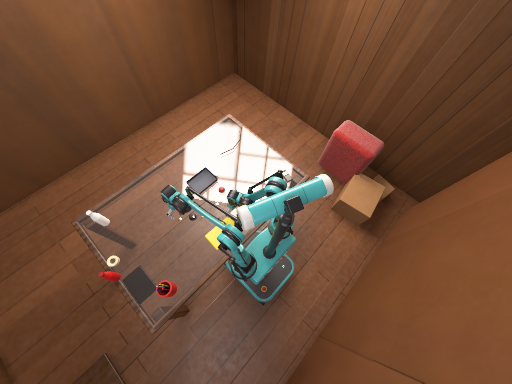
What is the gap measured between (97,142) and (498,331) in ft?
11.376

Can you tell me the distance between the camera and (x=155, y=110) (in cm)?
292.3

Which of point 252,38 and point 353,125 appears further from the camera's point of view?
point 252,38

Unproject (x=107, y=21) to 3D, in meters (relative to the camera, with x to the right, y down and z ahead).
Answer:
(-1.325, -1.521, 1.957)

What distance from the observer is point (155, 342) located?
1.906m

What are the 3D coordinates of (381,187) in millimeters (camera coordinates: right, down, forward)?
(1371, -49, 2397)

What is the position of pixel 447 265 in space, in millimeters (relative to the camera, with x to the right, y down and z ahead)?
(1061, 407, 1216)

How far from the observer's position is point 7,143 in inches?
78.68

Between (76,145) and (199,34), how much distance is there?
1941 millimetres

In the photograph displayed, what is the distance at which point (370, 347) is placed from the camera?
4.094ft

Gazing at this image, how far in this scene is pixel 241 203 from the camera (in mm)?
1332

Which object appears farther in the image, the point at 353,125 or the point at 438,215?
the point at 353,125

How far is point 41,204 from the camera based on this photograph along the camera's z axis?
2.405m

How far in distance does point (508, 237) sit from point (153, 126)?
11.143ft

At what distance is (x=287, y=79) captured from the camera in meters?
2.870

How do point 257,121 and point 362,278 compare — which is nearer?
point 362,278

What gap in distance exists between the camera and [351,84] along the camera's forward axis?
2.310 meters

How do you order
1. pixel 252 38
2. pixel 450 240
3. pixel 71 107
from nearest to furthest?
pixel 450 240 < pixel 71 107 < pixel 252 38

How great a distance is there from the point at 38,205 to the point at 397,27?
3853 mm

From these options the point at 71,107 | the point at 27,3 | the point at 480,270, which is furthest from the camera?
the point at 71,107

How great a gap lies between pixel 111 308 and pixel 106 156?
1751mm

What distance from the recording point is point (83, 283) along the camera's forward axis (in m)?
2.082

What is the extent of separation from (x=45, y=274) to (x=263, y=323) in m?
2.126
